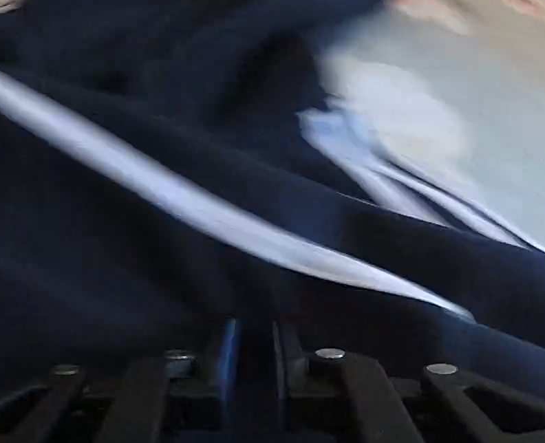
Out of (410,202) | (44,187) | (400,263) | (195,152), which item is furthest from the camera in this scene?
(410,202)

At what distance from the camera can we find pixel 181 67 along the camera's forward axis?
227 millimetres

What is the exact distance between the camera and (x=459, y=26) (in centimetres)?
45.5

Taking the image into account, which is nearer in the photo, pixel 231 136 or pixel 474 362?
pixel 474 362

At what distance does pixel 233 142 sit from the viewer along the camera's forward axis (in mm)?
218

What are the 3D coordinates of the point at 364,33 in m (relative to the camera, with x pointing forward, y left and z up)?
(0.373, -0.071, 0.145)

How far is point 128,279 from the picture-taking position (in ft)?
0.461

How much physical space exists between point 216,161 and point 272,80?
89mm

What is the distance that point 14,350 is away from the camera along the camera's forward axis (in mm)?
121

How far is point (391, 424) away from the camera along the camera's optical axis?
0.230ft

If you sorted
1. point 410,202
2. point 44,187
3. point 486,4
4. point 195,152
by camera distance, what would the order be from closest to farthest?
point 44,187
point 195,152
point 410,202
point 486,4

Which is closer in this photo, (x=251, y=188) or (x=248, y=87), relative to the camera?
(x=251, y=188)

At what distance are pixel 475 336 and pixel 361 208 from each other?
0.076 metres

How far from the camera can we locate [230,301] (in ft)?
0.473

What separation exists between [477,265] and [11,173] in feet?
0.599

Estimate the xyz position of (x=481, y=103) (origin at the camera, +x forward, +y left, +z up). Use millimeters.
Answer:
(354, -157, 87)

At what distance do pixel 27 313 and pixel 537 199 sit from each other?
28.9 centimetres

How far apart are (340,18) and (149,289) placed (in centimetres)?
24.4

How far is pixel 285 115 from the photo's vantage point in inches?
9.14

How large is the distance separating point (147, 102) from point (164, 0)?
101 mm

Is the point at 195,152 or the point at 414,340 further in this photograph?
the point at 195,152

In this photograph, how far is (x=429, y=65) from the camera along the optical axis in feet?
1.213

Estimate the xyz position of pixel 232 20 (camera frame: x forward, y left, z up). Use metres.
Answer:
(0.251, 0.021, 0.104)
